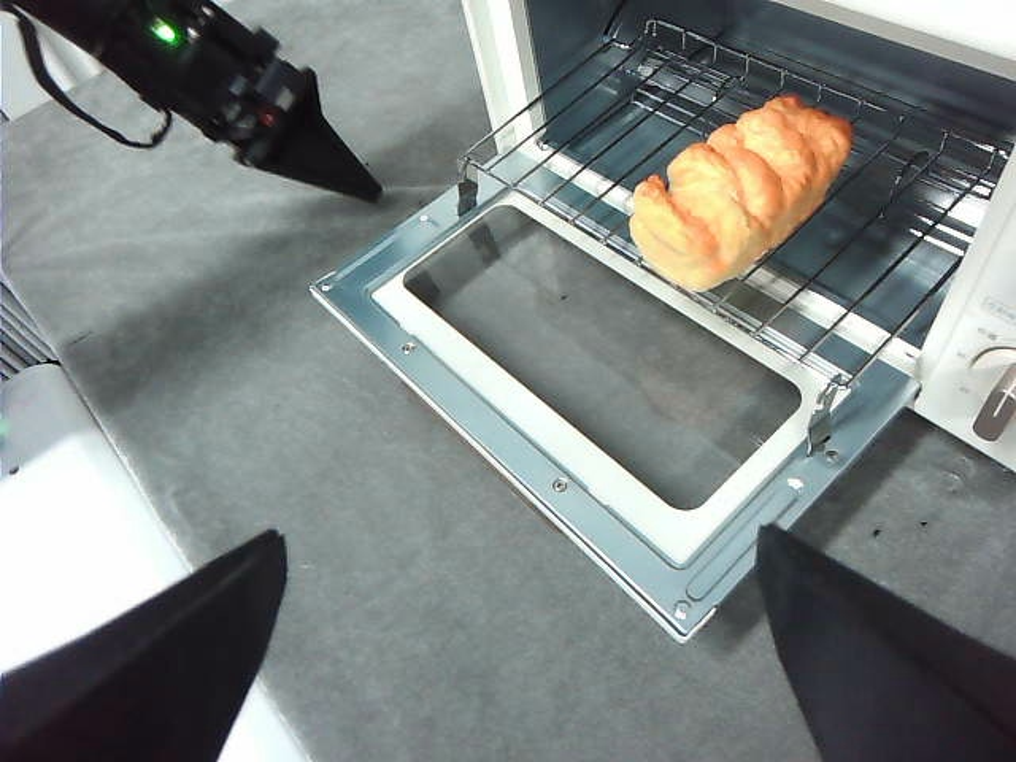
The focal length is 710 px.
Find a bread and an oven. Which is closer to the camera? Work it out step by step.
Bread: at (750, 183), depth: about 30.7 cm
Oven: at (669, 419), depth: about 39.2 cm
Comparison: 30.7 < 39.2
Answer: bread
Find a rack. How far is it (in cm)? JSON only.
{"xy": [658, 102], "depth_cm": 49.8}
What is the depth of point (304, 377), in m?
0.451
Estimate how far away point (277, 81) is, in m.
0.423
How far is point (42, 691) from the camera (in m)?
0.074
